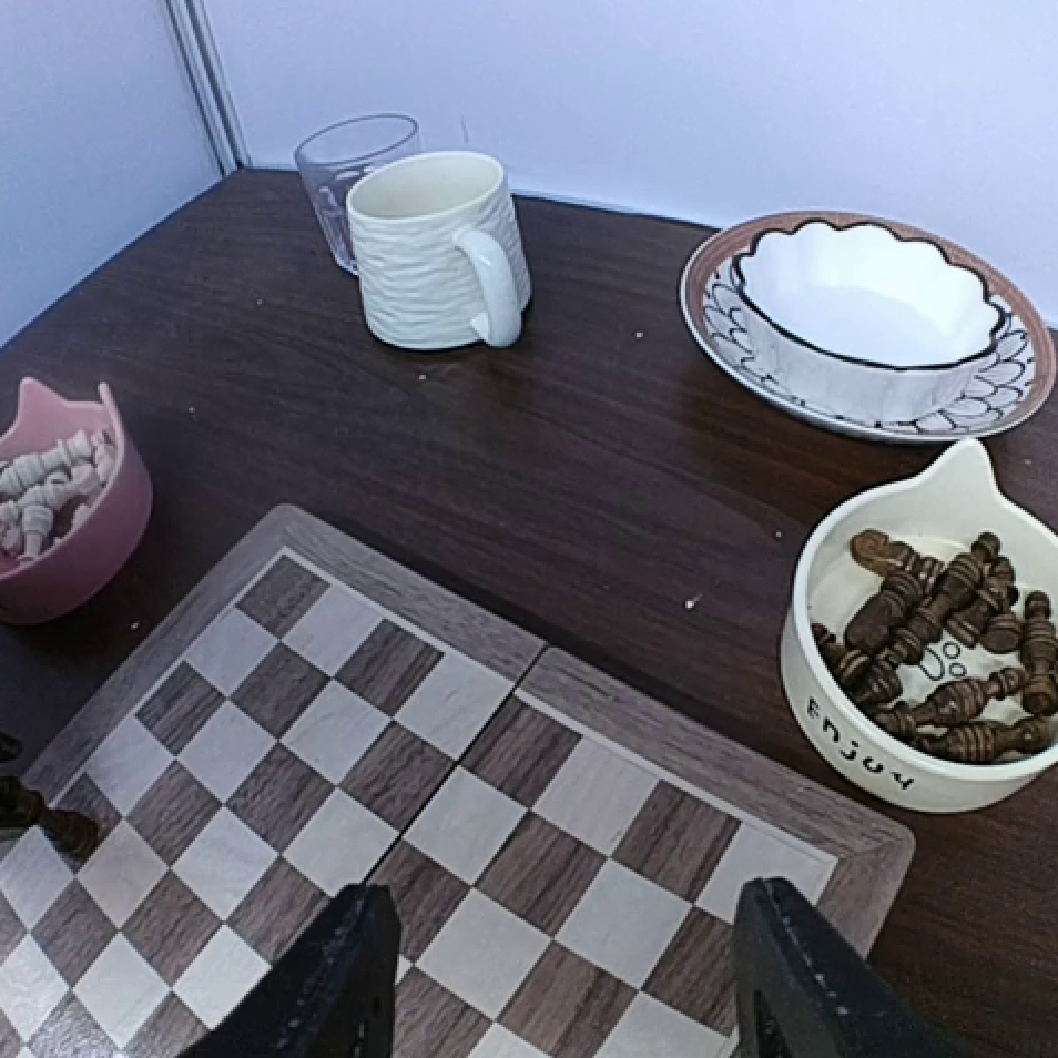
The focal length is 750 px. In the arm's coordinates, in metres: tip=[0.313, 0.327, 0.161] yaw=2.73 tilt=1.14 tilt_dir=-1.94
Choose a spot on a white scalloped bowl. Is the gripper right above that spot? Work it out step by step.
White scalloped bowl: at (939, 509)
Where the gripper would land: (609, 999)
Offset right in the picture ≈ 0.144 m
Offset up in the picture ≈ 0.169 m
Picture right, in the arm's axes = (cos(yaw), sin(yaw)) = (cos(2.73), sin(2.73)) = (-0.916, 0.400)
Picture up, in the arm's axes = (-sin(yaw), cos(yaw)) = (-0.400, -0.916)
Move = offset right · picture right + offset up · picture up = 0.144 · (-0.916, 0.400) + 0.169 · (-0.400, -0.916) = (-0.200, -0.097) m
Target = tip + move = (0.313, 0.327) + (-0.200, -0.097) = (0.113, 0.230) m
Distance to move = √((-0.200)² + (-0.097)²) = 0.222 m
Lined up (within 0.02 m)? 0.222 ≥ 0.02, so no
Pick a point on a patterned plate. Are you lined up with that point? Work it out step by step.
Patterned plate: at (1010, 391)
Where the gripper would land: (609, 999)
Offset right in the picture ≈ 0.219 m
Offset up in the picture ≈ 0.250 m
Picture right, in the arm's axes = (cos(yaw), sin(yaw)) = (cos(2.73), sin(2.73)) = (-0.916, 0.400)
Picture up, in the arm's axes = (-sin(yaw), cos(yaw)) = (-0.400, -0.916)
Move = offset right · picture right + offset up · picture up = 0.219 · (-0.916, 0.400) + 0.250 · (-0.400, -0.916) = (-0.301, -0.141) m
Target = tip + move = (0.313, 0.327) + (-0.301, -0.141) = (0.012, 0.186) m
Distance to move = √((-0.301)² + (-0.141)²) = 0.332 m
Lined up (within 0.02 m)? 0.332 ≥ 0.02, so no
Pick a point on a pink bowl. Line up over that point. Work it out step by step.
Pink bowl: at (27, 593)
Where the gripper would land: (609, 999)
Offset right in the picture ≈ -0.265 m
Offset up in the picture ≈ 0.152 m
Picture right, in the arm's axes = (cos(yaw), sin(yaw)) = (cos(2.73), sin(2.73)) = (-0.916, 0.400)
Picture up, in the arm's axes = (-sin(yaw), cos(yaw)) = (-0.400, -0.916)
Move = offset right · picture right + offset up · picture up = -0.265 · (-0.916, 0.400) + 0.152 · (-0.400, -0.916) = (0.182, -0.245) m
Target = tip + move = (0.313, 0.327) + (0.182, -0.245) = (0.495, 0.082) m
Distance to move = √(0.182² + (-0.245)²) = 0.305 m
Lined up before moving (within 0.02 m)? 0.305 ≥ 0.02, so no
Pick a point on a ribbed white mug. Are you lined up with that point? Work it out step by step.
Ribbed white mug: at (438, 247)
Where the gripper would land: (609, 999)
Offset right in the picture ≈ -0.068 m
Offset up in the picture ≈ 0.329 m
Picture right, in the arm's axes = (cos(yaw), sin(yaw)) = (cos(2.73), sin(2.73)) = (-0.916, 0.400)
Picture up, in the arm's axes = (-sin(yaw), cos(yaw)) = (-0.400, -0.916)
Move = offset right · picture right + offset up · picture up = -0.068 · (-0.916, 0.400) + 0.329 · (-0.400, -0.916) = (-0.069, -0.329) m
Target = tip + move = (0.313, 0.327) + (-0.069, -0.329) = (0.244, -0.002) m
Distance to move = √((-0.069)² + (-0.329)²) = 0.336 m
Lined up (within 0.02 m)? 0.336 ≥ 0.02, so no
